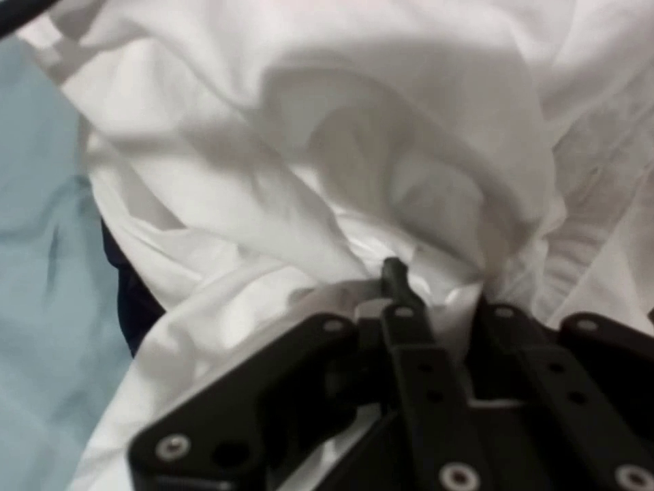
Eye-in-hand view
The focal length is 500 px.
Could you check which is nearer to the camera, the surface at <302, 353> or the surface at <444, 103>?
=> The surface at <302, 353>, it seems.
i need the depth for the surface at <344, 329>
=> Around 11.9 cm.
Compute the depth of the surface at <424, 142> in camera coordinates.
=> Depth: 14.3 cm.
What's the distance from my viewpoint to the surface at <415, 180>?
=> I'd say 14.2 cm.
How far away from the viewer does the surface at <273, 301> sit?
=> Approximately 16.0 cm.
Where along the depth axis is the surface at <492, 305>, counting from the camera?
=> It's about 13.5 cm away.
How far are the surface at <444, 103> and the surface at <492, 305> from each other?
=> Somewhere around 5.9 cm.
